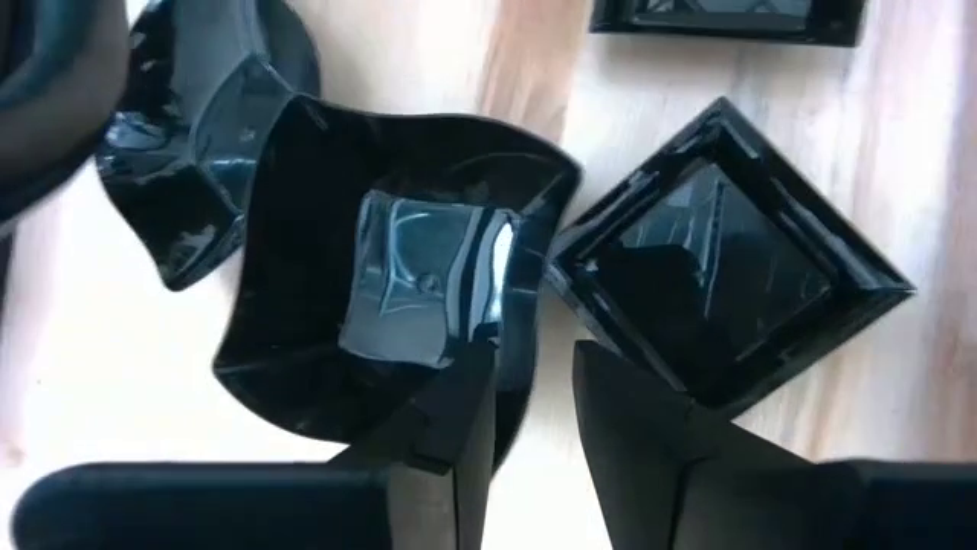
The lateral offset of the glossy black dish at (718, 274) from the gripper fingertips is 5 centimeters right.
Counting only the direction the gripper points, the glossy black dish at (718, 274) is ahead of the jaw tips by 3 centimeters.
